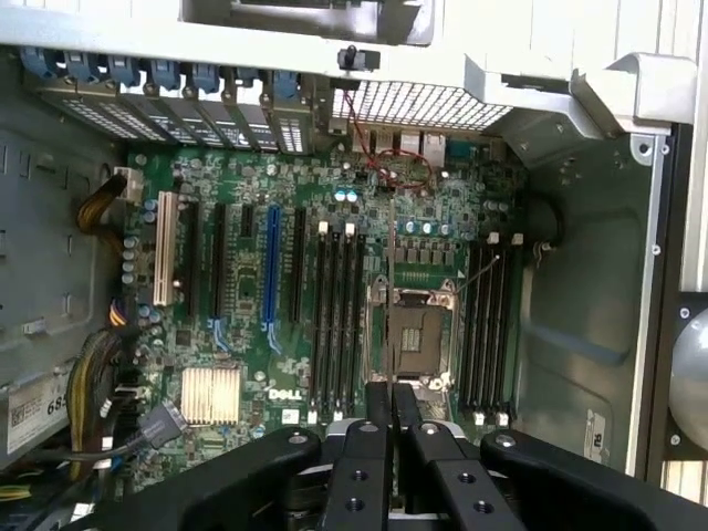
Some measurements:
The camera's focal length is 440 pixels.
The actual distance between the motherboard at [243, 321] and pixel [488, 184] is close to 230 millimeters.
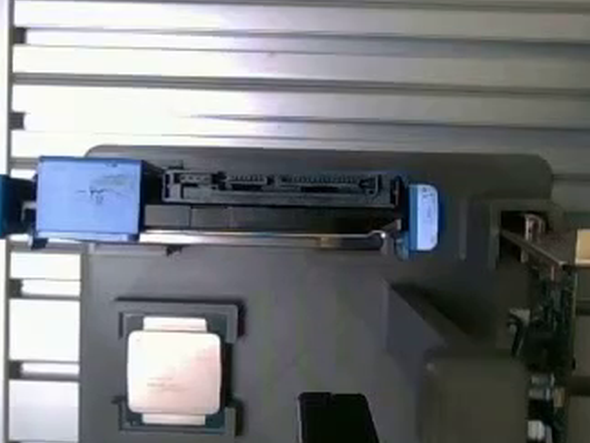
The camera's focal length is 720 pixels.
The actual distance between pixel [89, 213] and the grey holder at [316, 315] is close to 174 millimeters.
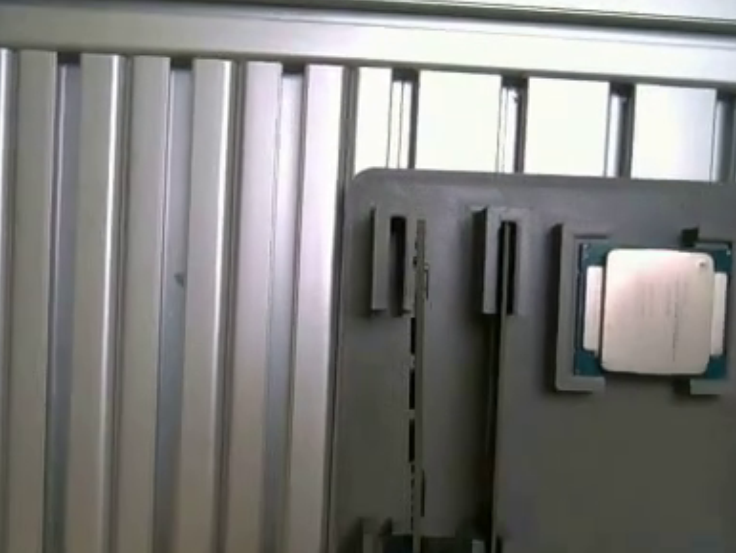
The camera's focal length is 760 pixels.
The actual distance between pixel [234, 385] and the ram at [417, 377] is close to 66 millimeters.
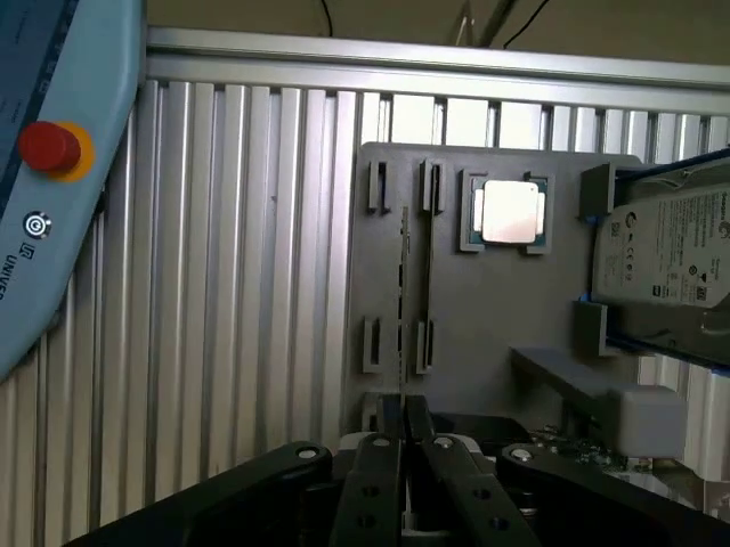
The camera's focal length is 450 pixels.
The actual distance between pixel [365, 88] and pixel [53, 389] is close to 314 millimeters.
